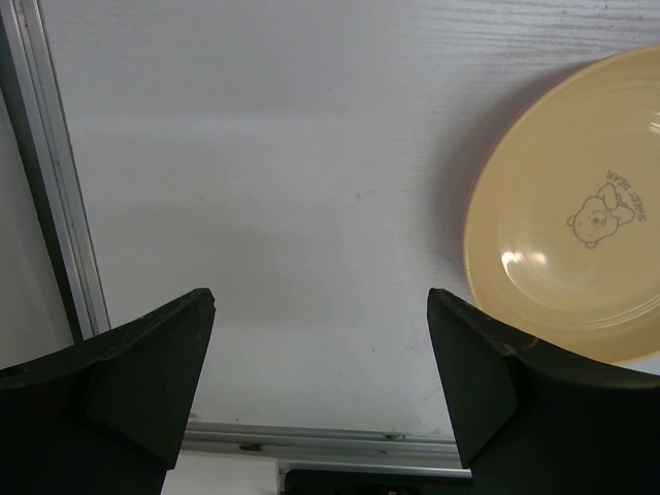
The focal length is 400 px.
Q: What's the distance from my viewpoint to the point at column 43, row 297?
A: Roughly 0.367 metres.
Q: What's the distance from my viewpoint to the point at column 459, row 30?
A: Roughly 0.236 metres.
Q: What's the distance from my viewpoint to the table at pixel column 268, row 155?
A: Roughly 0.270 metres.
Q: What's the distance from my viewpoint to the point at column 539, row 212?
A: Roughly 0.252 metres.
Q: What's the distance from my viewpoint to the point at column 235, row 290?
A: Roughly 0.308 metres.
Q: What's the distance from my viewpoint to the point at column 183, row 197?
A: Roughly 0.284 metres.
